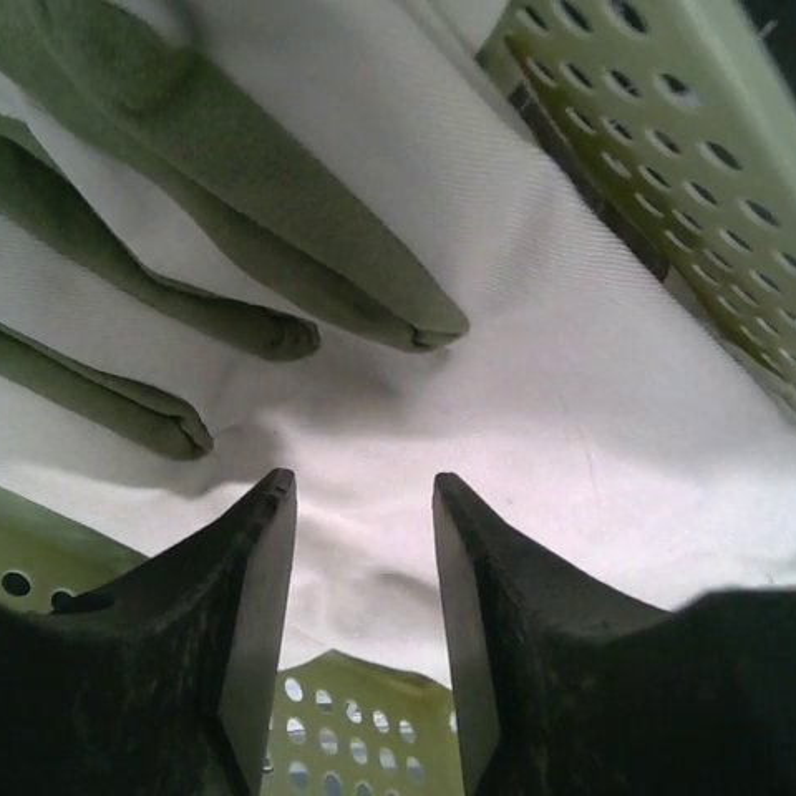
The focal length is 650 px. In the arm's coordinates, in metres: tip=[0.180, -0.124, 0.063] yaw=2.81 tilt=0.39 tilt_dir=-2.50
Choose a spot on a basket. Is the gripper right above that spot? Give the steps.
Basket: pixel (669, 103)
Where the gripper would land: (358, 469)
Offset right in the image ≈ 0.045 m
Offset up in the image ≈ 0.081 m
Image right, in the arm's axes = (cos(yaw), sin(yaw)) = (cos(2.81), sin(2.81)) = (-0.946, 0.326)
Image up, in the arm's axes = (-sin(yaw), cos(yaw)) = (-0.326, -0.946)
Move = offset right × image right + offset up × image up = 0.045 × (-0.946, 0.326) + 0.081 × (-0.326, -0.946) = (-0.069, -0.062) m
Goal = tip + move = (0.180, -0.124) + (-0.069, -0.062) = (0.111, -0.186) m
Length of the move = √((-0.069)² + (-0.062)²) = 0.093 m
Lined up (within 0.02 m)? 0.093 ≥ 0.02, so no
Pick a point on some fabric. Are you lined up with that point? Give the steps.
Fabric: pixel (131, 92)
Where the gripper would land: (358, 469)
Offset right in the image ≈ -0.034 m
Offset up in the image ≈ 0.086 m
Image right, in the arm's axes = (cos(yaw), sin(yaw)) = (cos(2.81), sin(2.81)) = (-0.946, 0.326)
Image up, in the arm's axes = (-sin(yaw), cos(yaw)) = (-0.326, -0.946)
Move = offset right × image right + offset up × image up = -0.034 × (-0.946, 0.326) + 0.086 × (-0.326, -0.946) = (0.004, -0.092) m
Goal = tip + move = (0.180, -0.124) + (0.004, -0.092) = (0.184, -0.216) m
Length of the move = √(0.004² + (-0.092)²) = 0.092 m
Lined up (within 0.02 m)? 0.092 ≥ 0.02, so no
